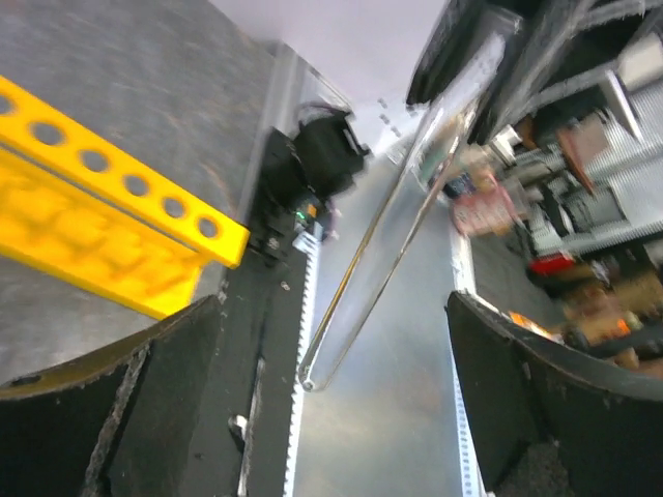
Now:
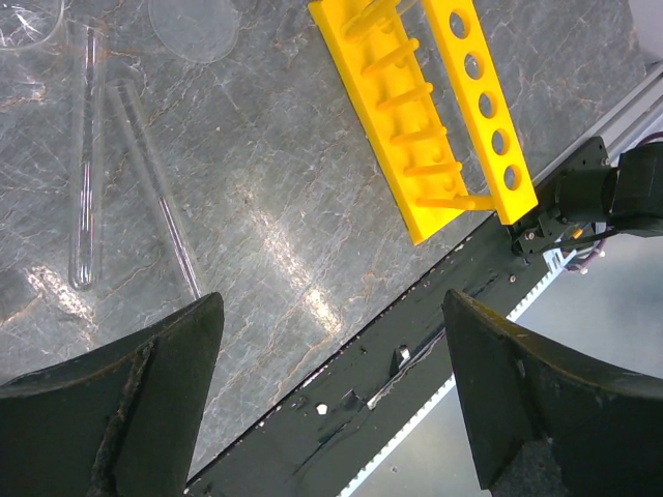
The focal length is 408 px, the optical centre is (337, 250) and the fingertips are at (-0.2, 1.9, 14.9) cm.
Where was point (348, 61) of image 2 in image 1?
out of view
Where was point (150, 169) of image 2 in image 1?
out of view
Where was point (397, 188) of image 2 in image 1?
[118, 297]
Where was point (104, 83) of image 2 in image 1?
out of view
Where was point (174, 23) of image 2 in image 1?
out of view
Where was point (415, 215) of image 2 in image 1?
[157, 307]
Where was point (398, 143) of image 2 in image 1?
[85, 258]
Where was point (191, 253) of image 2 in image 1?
out of view
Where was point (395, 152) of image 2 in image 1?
[88, 269]
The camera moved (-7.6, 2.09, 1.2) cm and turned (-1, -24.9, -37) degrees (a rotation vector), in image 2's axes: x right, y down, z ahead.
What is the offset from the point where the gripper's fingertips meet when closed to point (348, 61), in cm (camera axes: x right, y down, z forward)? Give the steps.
In image 1: out of view, so can't triangulate
Depth by eye: about 34.7 cm
Right of the camera = (x - centre x) * depth / focal length = (348 - 337) * 34.7 / 408 = 0.9 cm
Down from the camera = (y - centre y) * depth / focal length = (61 - 250) * 34.7 / 408 = -16.1 cm
Offset = (right, down, depth) - fingertips = (0.9, -16.1, 34.7) - (-0.2, 1.9, 14.9) = (1.1, -18.0, 19.8) cm
Between the fingers? no
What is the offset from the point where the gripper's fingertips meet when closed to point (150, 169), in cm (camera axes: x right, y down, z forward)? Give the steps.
In image 1: out of view, so can't triangulate
Depth by eye: about 29.5 cm
Right of the camera = (x - centre x) * depth / focal length = (150 - 337) * 29.5 / 408 = -13.5 cm
Down from the camera = (y - centre y) * depth / focal length = (169 - 250) * 29.5 / 408 = -5.9 cm
Offset = (right, down, depth) - fingertips = (-13.5, -5.9, 29.5) - (-0.2, 1.9, 14.9) = (-13.3, -7.8, 14.6) cm
Between the fingers? no
